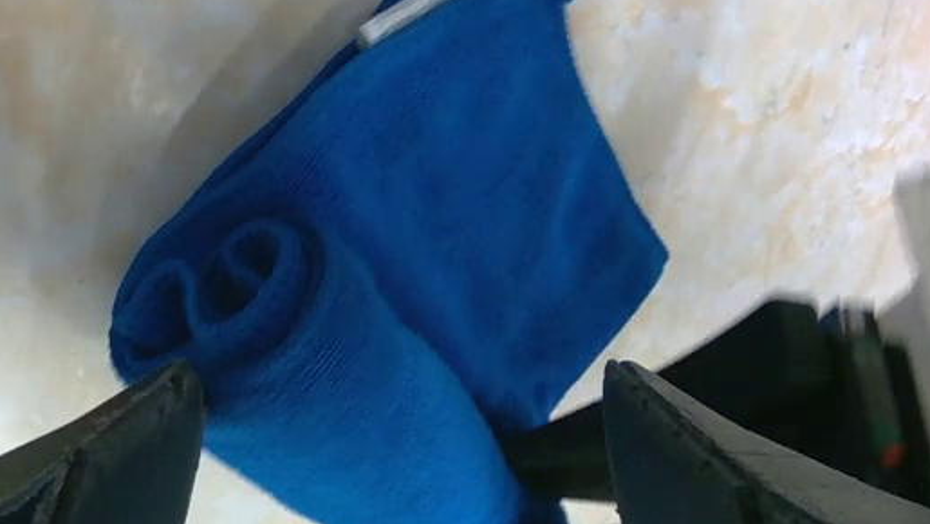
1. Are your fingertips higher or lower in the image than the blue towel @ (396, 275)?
lower
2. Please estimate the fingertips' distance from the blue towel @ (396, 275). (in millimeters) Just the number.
62
